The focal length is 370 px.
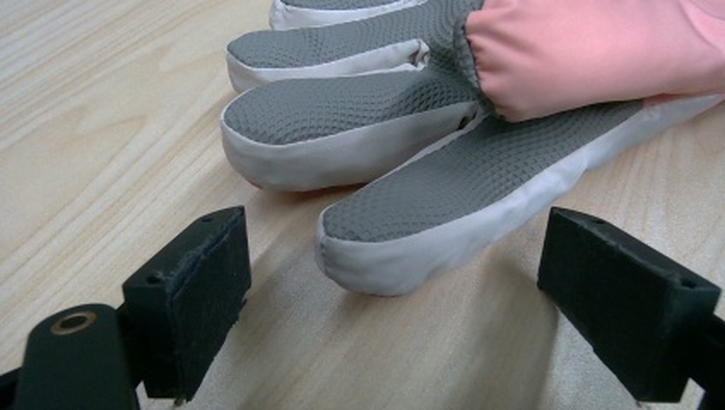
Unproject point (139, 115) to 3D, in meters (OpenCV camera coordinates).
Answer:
(-0.080, -0.032, 0.132)

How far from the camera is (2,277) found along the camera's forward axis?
10.4 centimetres

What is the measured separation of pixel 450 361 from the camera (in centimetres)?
9.6

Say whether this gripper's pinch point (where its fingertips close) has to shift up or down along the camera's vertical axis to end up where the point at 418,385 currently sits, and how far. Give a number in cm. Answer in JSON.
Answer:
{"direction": "down", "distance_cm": 3.8}

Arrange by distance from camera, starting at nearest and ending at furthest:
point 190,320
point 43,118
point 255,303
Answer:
1. point 190,320
2. point 255,303
3. point 43,118

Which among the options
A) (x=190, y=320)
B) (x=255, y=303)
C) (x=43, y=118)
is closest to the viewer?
(x=190, y=320)

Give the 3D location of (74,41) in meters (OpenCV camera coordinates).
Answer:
(-0.117, -0.066, 0.149)

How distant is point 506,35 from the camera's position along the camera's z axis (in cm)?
7.9

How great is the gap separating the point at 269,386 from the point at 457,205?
0.211 ft

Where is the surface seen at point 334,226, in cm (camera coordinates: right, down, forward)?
(-0.6, 0.4, 7.3)

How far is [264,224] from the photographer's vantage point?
113 millimetres

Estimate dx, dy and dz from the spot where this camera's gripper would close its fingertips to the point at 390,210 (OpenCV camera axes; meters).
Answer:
(-0.004, -0.006, -0.038)

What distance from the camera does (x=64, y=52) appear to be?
14.6 centimetres

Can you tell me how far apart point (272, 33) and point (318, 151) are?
0.151 feet

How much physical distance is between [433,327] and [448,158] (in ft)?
0.15

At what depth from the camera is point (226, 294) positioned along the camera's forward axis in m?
0.08

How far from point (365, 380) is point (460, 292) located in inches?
1.37

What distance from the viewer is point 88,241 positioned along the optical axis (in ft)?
0.36

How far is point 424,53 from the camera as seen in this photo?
4.25 inches

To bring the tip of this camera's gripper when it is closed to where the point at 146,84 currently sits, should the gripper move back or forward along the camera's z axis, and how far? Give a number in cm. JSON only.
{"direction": "forward", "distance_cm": 2.5}

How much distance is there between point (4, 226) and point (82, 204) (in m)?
0.02

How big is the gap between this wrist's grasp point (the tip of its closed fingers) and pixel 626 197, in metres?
0.08

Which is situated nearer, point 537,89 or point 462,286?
point 537,89

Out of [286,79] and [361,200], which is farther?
[286,79]

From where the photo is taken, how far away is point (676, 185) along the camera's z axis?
4.72 inches

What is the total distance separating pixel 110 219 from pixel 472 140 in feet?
0.36

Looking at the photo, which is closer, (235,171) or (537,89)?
(537,89)
